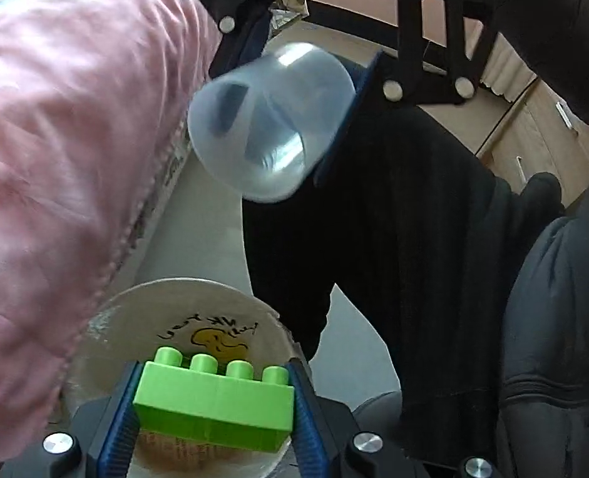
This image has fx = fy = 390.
closer one (the cup at column 268, row 130, the green toy brick at column 213, row 410)	green toy brick
pixel column 471, row 415 → the white trash bin at column 112, row 323 length (centimeters)	33
camera depth of the white trash bin at column 112, row 323 (centimeters)	34
pixel column 390, row 167 z-depth (centimeters)	33
depth diff pixel column 274, row 284 - pixel column 471, row 415 (centimeters)	26
less depth (pixel column 66, row 361 vs pixel column 524, row 417)	pixel column 524, row 417
camera depth of pixel column 37, row 240 (centimeters)	19
point-to-point distance the green toy brick at column 213, row 410–the cup at column 268, row 130 (centimeters)	9
